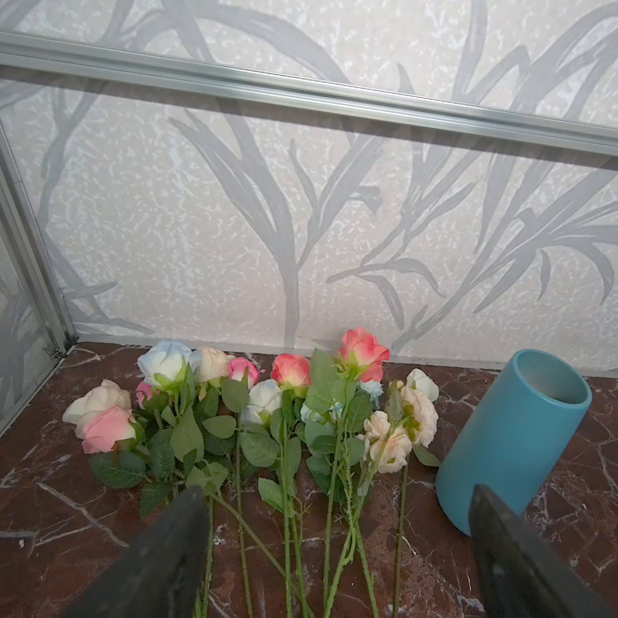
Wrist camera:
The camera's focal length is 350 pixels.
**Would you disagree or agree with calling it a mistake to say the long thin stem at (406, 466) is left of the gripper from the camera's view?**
agree

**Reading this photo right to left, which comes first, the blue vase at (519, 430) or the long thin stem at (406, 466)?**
the blue vase

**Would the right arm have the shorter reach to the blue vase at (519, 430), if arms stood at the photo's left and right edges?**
yes

